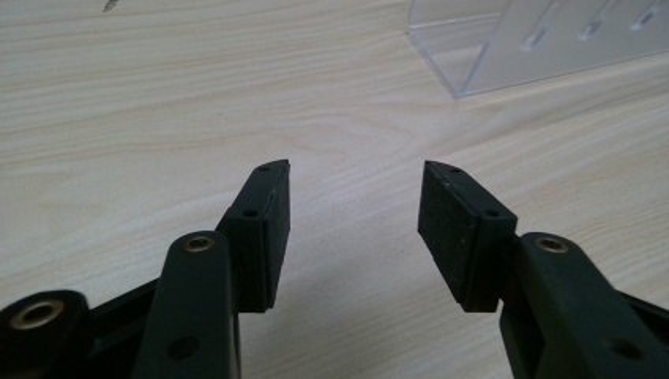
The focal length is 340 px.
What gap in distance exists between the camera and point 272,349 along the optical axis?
12.0 centimetres

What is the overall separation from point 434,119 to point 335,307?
0.114 meters

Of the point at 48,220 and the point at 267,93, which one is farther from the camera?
the point at 267,93

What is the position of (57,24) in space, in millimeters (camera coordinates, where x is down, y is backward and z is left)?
(-97, -199, 162)

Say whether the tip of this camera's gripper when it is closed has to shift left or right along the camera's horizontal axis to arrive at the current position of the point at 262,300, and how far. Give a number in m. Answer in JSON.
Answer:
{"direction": "left", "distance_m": 0.027}

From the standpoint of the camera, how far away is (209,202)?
0.486 feet

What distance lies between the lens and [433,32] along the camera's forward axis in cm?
22.6

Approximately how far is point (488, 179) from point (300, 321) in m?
0.112

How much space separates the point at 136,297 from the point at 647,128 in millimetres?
262

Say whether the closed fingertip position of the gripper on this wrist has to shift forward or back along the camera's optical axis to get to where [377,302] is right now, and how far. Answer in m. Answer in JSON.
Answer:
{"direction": "forward", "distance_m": 0.019}

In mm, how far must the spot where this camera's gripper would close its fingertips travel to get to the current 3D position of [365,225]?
37

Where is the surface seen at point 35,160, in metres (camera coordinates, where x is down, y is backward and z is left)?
(-0.013, -0.150, 0.133)

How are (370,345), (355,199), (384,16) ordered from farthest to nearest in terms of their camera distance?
(384,16) → (355,199) → (370,345)

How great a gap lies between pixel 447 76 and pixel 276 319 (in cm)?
16.5

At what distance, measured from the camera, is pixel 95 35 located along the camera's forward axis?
19.7 centimetres

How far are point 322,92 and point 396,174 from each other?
0.064 m

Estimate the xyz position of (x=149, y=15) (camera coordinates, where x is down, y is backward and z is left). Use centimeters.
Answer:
(-10.9, -21.2, 11.6)

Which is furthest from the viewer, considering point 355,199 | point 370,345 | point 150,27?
point 150,27

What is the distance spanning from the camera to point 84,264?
0.424 feet

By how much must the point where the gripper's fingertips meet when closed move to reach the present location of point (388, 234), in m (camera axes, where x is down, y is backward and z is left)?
(0.012, -0.035, -0.014)

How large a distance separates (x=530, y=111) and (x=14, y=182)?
0.258m

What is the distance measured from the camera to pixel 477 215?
0.259 feet

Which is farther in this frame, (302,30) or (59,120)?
(302,30)

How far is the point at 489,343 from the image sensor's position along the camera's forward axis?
128mm

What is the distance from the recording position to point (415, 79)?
0.202 meters

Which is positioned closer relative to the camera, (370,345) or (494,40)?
(370,345)

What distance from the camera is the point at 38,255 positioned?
12.9 centimetres
